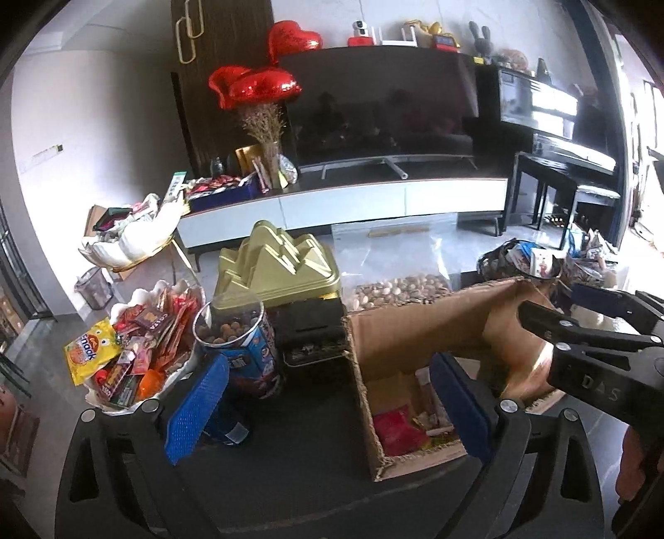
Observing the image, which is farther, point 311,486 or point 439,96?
point 439,96

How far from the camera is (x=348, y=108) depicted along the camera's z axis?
1.18m

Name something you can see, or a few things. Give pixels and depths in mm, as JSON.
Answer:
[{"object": "gold tin", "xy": [278, 265], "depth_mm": 367}, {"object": "red packet", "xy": [396, 427], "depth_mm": 267}]

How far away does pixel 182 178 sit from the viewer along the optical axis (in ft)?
1.21

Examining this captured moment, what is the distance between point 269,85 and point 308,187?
1.853 ft

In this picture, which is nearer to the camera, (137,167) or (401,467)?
(401,467)

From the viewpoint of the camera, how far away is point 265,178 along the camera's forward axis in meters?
1.27

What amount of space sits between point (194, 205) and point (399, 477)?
4.694 ft

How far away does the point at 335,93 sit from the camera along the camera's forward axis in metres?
1.12

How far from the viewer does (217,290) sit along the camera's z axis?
37.9 centimetres

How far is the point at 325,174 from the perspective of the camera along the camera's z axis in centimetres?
136.8

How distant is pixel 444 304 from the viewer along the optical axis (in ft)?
0.83

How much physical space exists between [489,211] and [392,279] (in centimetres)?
126.7

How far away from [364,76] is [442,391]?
1515mm

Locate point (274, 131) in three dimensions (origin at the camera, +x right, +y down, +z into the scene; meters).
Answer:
(-0.301, -0.828, 1.206)

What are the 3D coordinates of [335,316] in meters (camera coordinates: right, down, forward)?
(0.009, 0.047, 0.346)

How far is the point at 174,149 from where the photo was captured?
249.8cm
